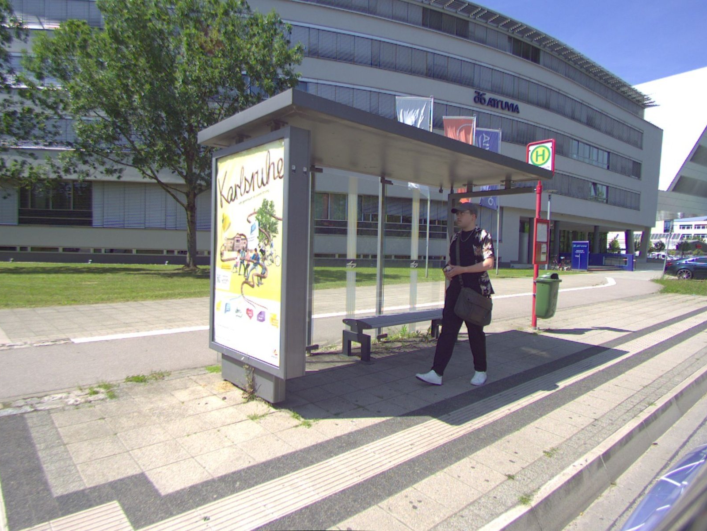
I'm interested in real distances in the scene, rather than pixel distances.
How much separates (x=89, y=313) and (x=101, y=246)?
68.4ft

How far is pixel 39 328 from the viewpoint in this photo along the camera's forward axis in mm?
5777

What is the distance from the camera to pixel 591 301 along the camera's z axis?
11987mm

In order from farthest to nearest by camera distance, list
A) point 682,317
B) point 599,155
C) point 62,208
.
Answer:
point 599,155 → point 62,208 → point 682,317

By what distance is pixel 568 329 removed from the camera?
7.70m

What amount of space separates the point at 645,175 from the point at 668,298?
4541 cm

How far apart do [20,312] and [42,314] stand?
1.21ft

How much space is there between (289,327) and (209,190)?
2166 cm

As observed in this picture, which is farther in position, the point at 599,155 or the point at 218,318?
the point at 599,155

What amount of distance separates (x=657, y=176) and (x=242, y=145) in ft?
203

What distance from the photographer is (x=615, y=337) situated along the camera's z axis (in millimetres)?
7272

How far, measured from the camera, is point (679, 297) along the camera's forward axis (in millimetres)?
13993

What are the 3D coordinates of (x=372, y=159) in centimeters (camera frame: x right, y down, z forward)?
(21, -119, 516)

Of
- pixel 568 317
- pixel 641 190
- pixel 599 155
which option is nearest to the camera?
pixel 568 317

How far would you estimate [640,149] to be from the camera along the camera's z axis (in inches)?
1961

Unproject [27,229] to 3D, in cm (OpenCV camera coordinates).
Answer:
(-1909, -202, 2435)

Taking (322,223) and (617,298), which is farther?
(322,223)

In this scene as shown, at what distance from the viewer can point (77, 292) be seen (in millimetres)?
9181

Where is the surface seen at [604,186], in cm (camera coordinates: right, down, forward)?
(2429, -741, 4453)

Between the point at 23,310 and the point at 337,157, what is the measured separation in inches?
234

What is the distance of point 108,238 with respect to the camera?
82.2 ft

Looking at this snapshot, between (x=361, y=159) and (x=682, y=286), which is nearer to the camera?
(x=361, y=159)

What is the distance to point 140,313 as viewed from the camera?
7293mm
